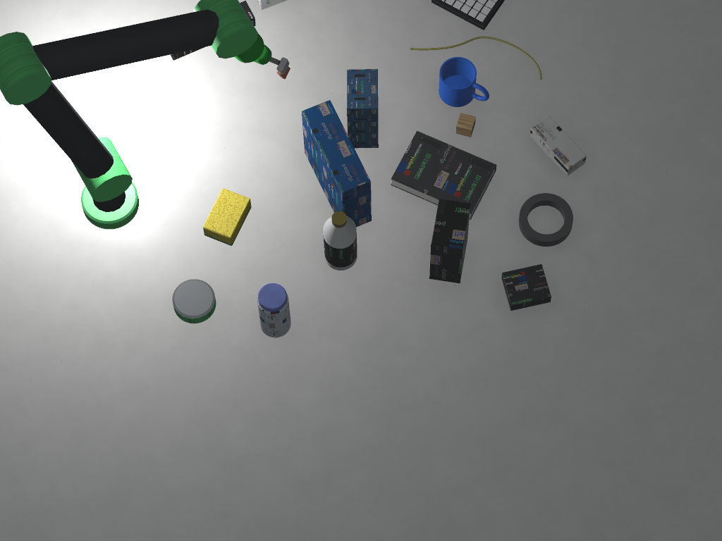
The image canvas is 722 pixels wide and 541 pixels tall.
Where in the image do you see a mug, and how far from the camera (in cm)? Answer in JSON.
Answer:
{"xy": [459, 82], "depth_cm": 464.3}

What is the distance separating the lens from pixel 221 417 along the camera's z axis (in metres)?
4.352

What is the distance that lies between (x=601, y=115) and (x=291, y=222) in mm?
685

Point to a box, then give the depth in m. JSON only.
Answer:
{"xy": [362, 108], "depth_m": 4.430}

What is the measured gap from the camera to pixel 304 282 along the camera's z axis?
4.466m

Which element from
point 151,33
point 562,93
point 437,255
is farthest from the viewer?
point 562,93

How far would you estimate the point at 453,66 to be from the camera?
4.614 meters

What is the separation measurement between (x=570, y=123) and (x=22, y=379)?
1239 mm

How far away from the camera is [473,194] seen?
4510 mm

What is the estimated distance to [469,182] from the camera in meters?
4.521

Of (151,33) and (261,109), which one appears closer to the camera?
(151,33)

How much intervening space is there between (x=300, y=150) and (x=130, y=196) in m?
0.365

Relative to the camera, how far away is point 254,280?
4.469 metres

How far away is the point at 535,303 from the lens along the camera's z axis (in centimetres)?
443.3

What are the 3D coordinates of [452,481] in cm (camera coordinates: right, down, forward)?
(17.6, 40.8, 429.4)

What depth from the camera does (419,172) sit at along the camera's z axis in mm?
4532

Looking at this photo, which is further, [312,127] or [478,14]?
[478,14]

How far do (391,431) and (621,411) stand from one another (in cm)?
45.2

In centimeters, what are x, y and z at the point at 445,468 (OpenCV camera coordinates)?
(16.4, 38.4, 430.4)
